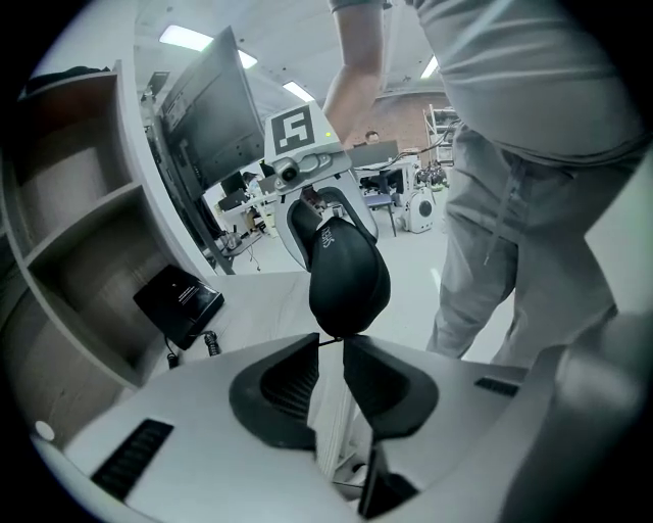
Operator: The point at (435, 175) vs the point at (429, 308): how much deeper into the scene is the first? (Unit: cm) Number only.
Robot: 196.8
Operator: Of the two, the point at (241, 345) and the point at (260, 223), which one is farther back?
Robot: point at (260, 223)
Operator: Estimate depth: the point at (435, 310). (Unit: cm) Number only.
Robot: 87.8
